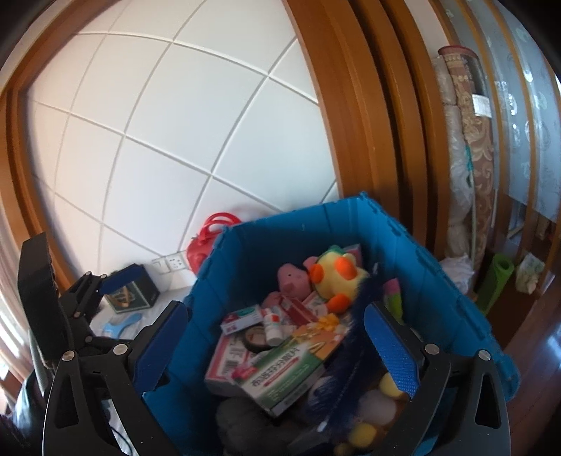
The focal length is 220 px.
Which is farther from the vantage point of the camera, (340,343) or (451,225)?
(451,225)

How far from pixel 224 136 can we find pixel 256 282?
0.506m

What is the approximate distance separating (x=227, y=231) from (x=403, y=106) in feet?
2.234

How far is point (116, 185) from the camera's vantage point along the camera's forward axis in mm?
706

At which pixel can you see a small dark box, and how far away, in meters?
[133,295], 0.802 meters

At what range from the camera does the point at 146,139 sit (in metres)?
0.648

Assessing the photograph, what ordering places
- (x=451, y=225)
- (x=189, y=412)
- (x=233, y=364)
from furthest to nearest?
(x=451, y=225) → (x=233, y=364) → (x=189, y=412)

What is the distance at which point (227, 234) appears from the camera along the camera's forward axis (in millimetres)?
560

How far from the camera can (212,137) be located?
679 mm

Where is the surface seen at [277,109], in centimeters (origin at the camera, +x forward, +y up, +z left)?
(65.3, 45.0, -0.2)

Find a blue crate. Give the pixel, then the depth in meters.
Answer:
(316, 217), 0.579 meters

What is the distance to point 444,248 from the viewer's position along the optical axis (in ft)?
2.555

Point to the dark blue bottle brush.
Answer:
[351,337]

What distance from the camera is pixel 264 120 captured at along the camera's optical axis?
668 mm

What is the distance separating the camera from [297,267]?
631mm

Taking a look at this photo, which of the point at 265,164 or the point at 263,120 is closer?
the point at 263,120

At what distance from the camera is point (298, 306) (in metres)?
0.460

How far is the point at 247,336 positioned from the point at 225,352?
44 mm

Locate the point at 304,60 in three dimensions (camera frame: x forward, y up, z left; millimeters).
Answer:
(568, 635, -98)

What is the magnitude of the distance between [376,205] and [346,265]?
162mm
